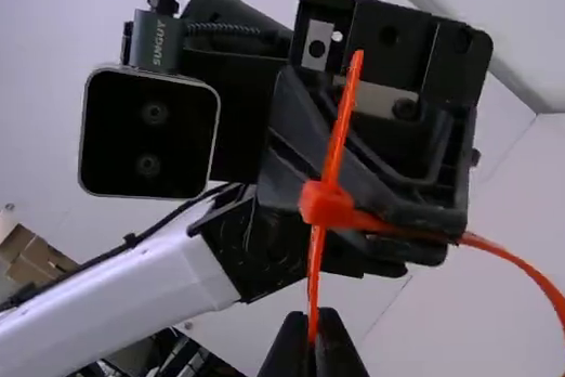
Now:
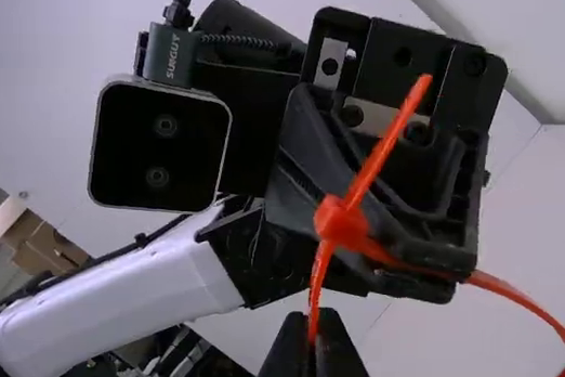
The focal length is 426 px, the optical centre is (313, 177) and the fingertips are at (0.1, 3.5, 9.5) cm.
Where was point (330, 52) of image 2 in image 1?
[317, 34]
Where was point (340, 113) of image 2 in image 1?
[329, 93]
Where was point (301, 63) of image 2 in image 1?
[288, 47]
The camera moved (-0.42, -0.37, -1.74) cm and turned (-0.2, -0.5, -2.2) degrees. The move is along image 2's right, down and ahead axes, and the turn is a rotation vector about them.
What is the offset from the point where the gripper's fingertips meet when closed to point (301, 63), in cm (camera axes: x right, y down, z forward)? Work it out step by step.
Match in image 1: (288, 47)
Lens distortion: small
With the camera's turn undone = (288, 47) rotated by (0.2, 0.5, 2.2) degrees = (297, 45)
Shift in y = 45 - 63 = -18 px
Pixels from centre = 45 - 177 = -132 px
Depth = (focal length * move down - pixels from centre * move ahead) / shift = (426 * (-0.37) - (-132) * (-1.74)) / (-18) = (-157.62 - 229.68) / (-18) = -387.3 / (-18) = 21.5 cm
Right of the camera = (x - centre x) * depth / focal length = (301 - 313) * 21.5 / 426 = -0.6 cm
Down from the camera = (y - centre y) * depth / focal length = (63 - 177) * 21.5 / 426 = -5.8 cm
Offset = (right, down, depth) - fingertips = (-0.6, -5.8, 21.5) - (0.1, 3.5, 9.5) = (-0.7, -9.3, 12.0) cm
If I closed now, would that point be between the fingertips? no
